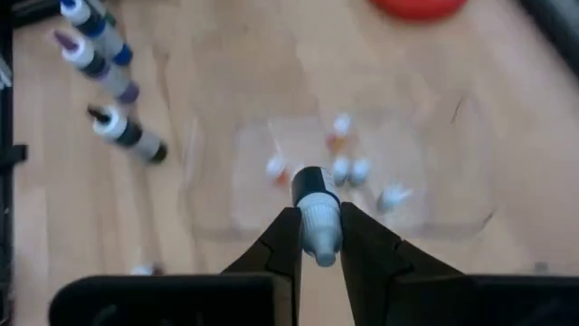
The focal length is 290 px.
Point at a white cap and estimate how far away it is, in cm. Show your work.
Pixel: (342, 121)
Edge pixels: (342, 113), (342, 136)
Span in the image = 136 - 113 = 23 px
Actual span ≈ 3.0 cm
Depth = focal length * actual span / span in the image = 290 * 3.0 / 23 = 37.8 cm
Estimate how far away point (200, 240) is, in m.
0.339
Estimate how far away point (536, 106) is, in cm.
34.9
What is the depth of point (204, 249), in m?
0.335
